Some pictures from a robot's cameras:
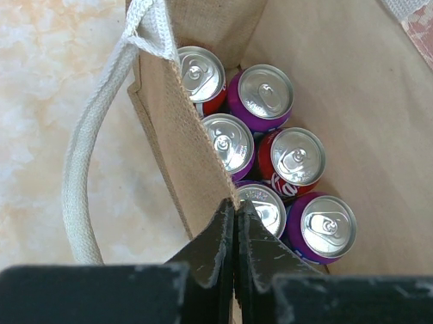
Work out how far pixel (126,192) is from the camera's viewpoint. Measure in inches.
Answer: 14.5 in
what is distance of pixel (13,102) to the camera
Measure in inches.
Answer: 14.6 in
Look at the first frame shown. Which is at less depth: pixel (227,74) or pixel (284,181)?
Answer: Pixel (284,181)
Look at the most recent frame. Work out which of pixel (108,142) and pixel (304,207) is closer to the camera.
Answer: Pixel (304,207)
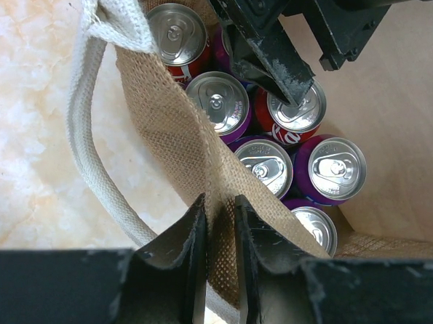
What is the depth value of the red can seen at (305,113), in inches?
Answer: 9.4 in
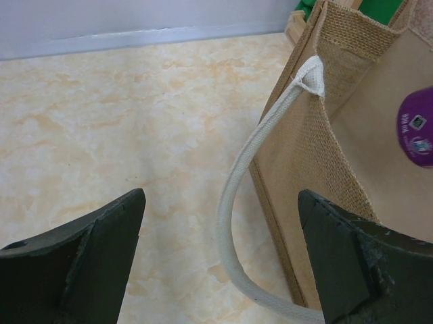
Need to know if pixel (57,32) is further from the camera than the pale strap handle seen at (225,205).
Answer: Yes
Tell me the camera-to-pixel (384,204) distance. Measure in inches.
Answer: 13.7 in
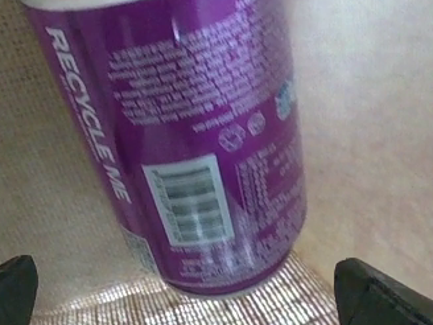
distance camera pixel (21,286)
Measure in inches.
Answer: 5.2 in
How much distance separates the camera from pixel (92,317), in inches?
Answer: 9.3 in
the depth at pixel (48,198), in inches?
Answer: 7.5 in
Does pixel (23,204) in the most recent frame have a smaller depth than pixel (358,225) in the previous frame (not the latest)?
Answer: No
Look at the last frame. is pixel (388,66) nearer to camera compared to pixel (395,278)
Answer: Yes
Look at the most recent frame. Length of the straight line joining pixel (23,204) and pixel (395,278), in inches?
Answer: 8.6 in
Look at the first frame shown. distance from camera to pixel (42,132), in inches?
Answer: 14.5 in
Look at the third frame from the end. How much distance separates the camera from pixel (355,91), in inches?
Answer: 9.7 in
